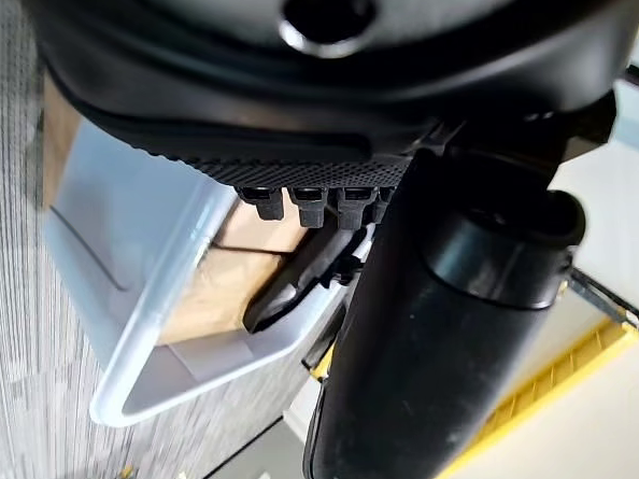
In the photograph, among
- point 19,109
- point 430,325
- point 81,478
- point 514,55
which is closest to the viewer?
point 514,55

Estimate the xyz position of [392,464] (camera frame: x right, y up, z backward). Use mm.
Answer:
(18, -57, -80)

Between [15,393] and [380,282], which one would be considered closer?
[380,282]

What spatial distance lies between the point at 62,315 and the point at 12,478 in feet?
2.213

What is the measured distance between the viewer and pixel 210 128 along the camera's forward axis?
0.069 m

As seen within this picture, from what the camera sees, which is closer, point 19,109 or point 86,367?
point 19,109

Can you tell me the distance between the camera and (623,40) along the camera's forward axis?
4.7 cm

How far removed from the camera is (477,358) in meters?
0.070

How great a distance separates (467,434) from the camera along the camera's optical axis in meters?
0.077

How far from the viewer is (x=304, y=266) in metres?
0.556

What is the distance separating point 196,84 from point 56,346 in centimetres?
103.7

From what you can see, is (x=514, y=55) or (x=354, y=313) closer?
(x=514, y=55)

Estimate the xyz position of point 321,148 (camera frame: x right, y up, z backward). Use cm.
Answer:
(0.0, 1.9, -6.9)

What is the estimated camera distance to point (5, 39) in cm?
44.7

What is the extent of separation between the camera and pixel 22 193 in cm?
57.6

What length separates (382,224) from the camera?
7.5cm

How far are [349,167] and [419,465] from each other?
7.6 centimetres

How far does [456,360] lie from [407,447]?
0.087ft

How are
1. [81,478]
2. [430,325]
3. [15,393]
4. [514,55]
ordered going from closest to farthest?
[514,55] → [430,325] → [15,393] → [81,478]

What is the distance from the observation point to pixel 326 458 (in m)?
0.091

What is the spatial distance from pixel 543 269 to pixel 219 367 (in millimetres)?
511

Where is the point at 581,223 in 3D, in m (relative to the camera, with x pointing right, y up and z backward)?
(0.049, 0.003, -0.059)
